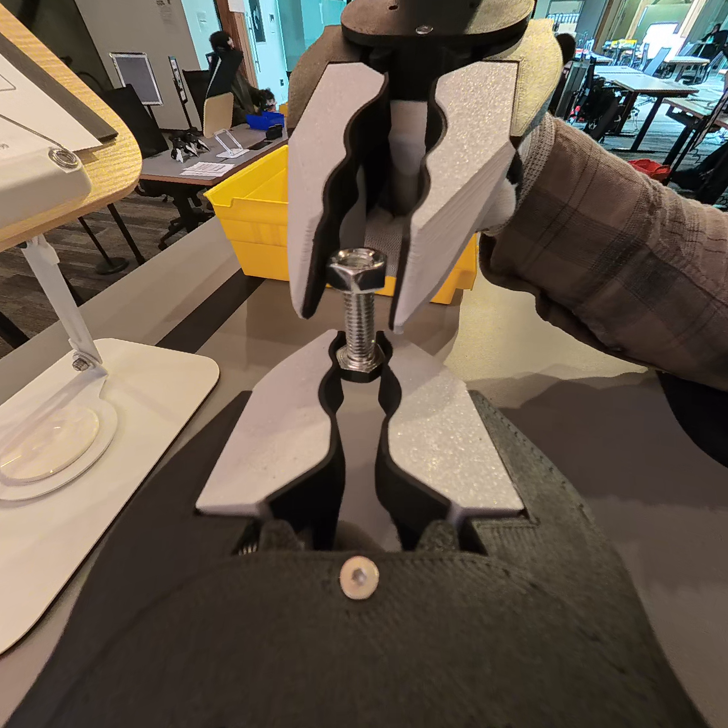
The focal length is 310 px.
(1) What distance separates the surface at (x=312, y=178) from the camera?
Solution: About 9.3 centimetres from the camera.
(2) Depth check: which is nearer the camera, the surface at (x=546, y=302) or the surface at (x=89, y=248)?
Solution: Looks like the surface at (x=546, y=302).
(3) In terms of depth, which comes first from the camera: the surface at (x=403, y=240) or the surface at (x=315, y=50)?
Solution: It's the surface at (x=403, y=240).
